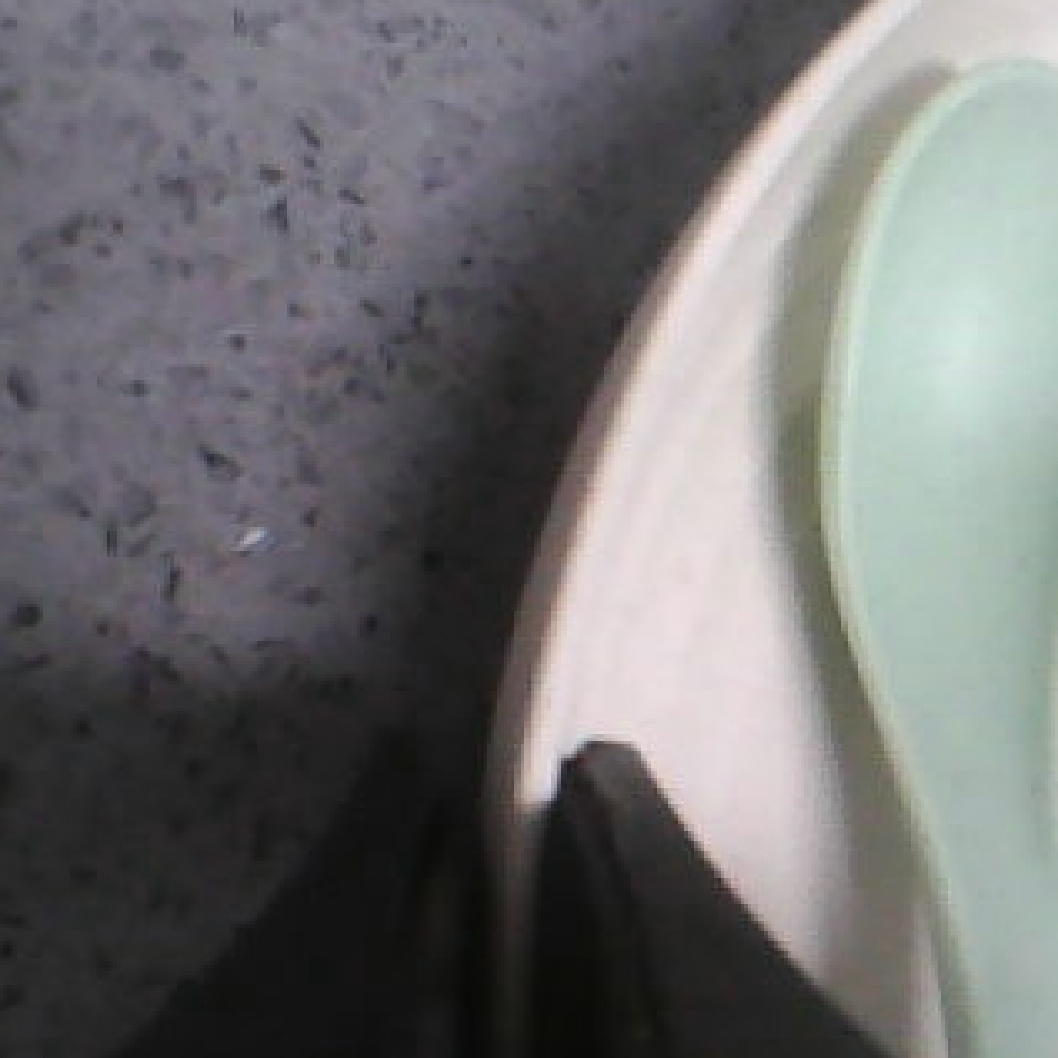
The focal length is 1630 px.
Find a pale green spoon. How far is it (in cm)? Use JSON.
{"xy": [996, 255], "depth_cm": 16.4}
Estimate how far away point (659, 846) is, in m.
0.105
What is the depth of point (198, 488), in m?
0.133
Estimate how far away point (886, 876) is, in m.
0.159
